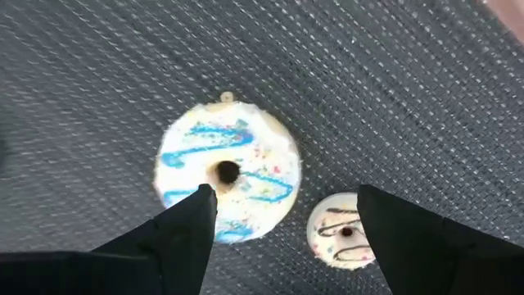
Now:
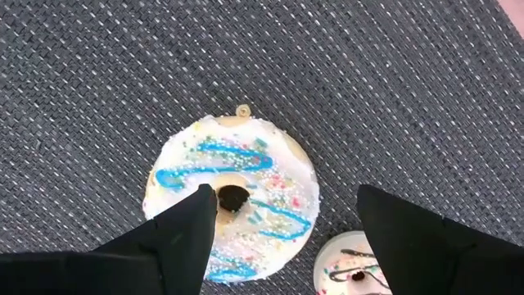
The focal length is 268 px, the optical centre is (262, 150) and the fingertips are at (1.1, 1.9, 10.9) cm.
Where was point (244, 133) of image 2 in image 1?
[227, 115]
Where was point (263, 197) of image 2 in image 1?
[249, 168]
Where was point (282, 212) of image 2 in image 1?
[266, 179]
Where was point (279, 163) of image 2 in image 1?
[258, 138]
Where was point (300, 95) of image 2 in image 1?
[278, 78]
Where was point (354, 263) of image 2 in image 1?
[339, 219]
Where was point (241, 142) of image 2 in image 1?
[225, 124]
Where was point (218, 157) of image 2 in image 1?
[207, 138]
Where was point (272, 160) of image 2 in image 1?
[252, 135]
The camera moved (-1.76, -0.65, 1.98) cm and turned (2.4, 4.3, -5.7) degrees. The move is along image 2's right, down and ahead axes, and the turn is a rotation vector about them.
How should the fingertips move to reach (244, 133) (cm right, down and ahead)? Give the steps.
In image 1: (227, 115)
Lens distortion: small
Corrected for the turn = (227, 115) rotated by (-2.4, -4.3, 5.7) degrees = (210, 122)
Disparity in x = 210 - 244 = -34 px
Pixels from centre = 210 - 262 = -52 px
Depth = (focal length * move right - pixels from centre * move ahead) / disparity = (268 * (-1.76) - (-52) * 1.98) / (-34) = (-471.68 - (-102.96)) / (-34) = -368.72 / (-34) = 10.8 cm
Right of the camera = (x - centre x) * depth / focal length = (244 - 262) * 10.8 / 268 = -0.7 cm
Down from the camera = (y - centre y) * depth / focal length = (133 - 150) * 10.8 / 268 = -0.7 cm
Offset = (right, down, depth) - fingertips = (-0.7, -0.7, 10.8) - (1.1, 1.9, 10.9) = (-1.8, -2.6, -0.1) cm
Would the fingertips close on that exact spot? no
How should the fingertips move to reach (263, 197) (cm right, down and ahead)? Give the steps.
In image 1: (249, 168)
Lens distortion: small
Corrected for the turn = (249, 168) rotated by (-2.4, -4.3, 5.7) degrees = (226, 177)
Disparity in x = 226 - 263 = -37 px
Pixels from centre = 226 - 262 = -36 px
Depth = (focal length * move right - pixels from centre * move ahead) / disparity = (268 * (-1.76) - (-36) * 1.98) / (-37) = (-471.68 - (-71.28)) / (-37) = -400.4 / (-37) = 10.8 cm
Right of the camera = (x - centre x) * depth / focal length = (263 - 262) * 10.8 / 268 = 0.0 cm
Down from the camera = (y - centre y) * depth / focal length = (197 - 150) * 10.8 / 268 = 1.9 cm
Offset = (right, down, depth) - fingertips = (0.0, 1.9, 10.8) - (1.1, 1.9, 10.9) = (-1.1, 0.0, -0.1) cm
Would the fingertips close on that exact spot? yes
